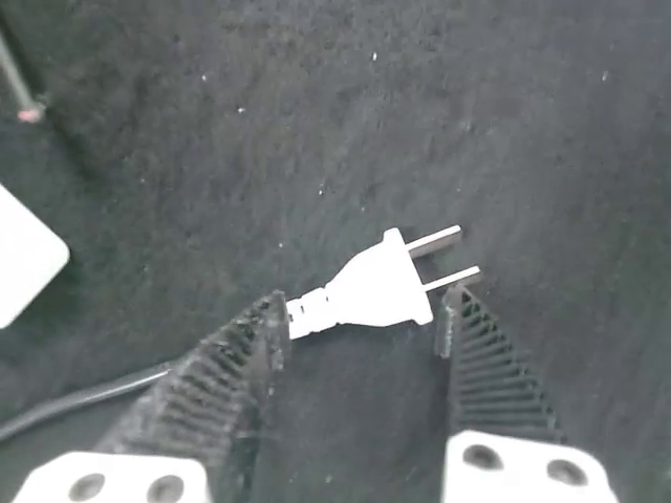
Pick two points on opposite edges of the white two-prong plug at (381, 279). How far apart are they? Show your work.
Physical span ≈ 2.3 cm
Endpoints: (378, 243), (387, 326)
Span in pixels = √((387 − 378)² + (326 − 243)²) = 83 px
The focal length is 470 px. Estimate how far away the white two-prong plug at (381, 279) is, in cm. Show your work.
Distance = focal length × physical span ÷ span in pixels = 470 × 2.3 ÷ 83 = 13.0 cm
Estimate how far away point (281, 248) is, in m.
0.13
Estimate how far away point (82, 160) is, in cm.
12.5
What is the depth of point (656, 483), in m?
0.15
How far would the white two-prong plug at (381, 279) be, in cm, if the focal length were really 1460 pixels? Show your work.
Distance = focal length × physical span ÷ span in pixels = 1460 × 2.3 ÷ 83 = 40.5 cm
